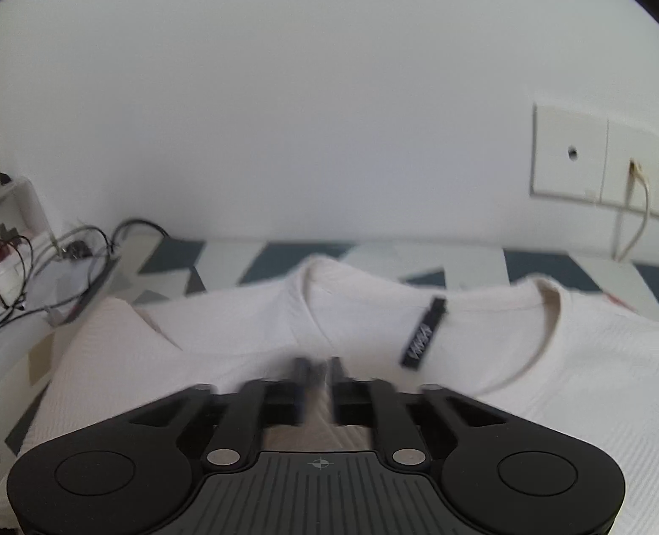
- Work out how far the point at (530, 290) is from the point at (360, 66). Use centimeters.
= 25.1
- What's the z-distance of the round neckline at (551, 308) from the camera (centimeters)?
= 21.0
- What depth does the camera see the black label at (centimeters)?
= 22.3
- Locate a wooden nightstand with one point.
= Not in view
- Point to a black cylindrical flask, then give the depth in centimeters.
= Black cylindrical flask not found
